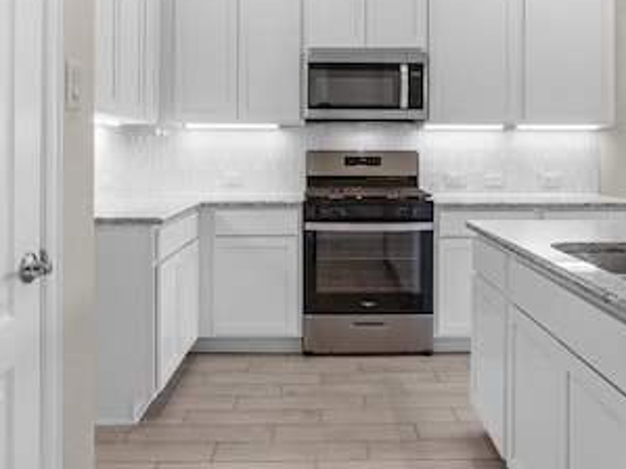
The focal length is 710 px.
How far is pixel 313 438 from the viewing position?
9.68ft

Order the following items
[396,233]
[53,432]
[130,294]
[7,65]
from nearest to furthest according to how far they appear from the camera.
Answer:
1. [7,65]
2. [53,432]
3. [130,294]
4. [396,233]

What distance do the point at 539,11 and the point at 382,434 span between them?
2744 mm

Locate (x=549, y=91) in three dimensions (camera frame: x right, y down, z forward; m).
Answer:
(1.47, -0.90, 4.29)

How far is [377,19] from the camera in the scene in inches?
163

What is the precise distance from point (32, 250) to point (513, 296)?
57.9 inches

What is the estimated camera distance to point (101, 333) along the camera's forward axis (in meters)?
3.06

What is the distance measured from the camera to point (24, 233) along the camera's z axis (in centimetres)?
148

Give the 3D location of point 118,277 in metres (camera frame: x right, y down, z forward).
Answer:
(-0.82, 0.17, 3.04)

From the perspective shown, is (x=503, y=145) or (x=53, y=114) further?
(x=503, y=145)

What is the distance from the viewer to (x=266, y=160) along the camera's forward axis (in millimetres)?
4668

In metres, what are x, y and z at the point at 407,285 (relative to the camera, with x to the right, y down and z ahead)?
(0.54, 0.28, 4.10)

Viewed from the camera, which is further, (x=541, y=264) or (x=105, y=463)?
(x=105, y=463)

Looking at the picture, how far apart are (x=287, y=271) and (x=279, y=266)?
0.18 ft

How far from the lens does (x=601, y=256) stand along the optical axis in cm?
222

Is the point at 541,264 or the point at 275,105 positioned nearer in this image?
the point at 541,264

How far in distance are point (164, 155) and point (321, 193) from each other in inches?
43.5

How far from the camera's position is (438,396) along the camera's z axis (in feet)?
11.3

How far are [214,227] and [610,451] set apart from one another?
111 inches

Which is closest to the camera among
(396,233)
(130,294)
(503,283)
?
(503,283)

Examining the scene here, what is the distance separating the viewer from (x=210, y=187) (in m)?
4.68

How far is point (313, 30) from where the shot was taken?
415 cm

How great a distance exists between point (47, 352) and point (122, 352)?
4.93ft
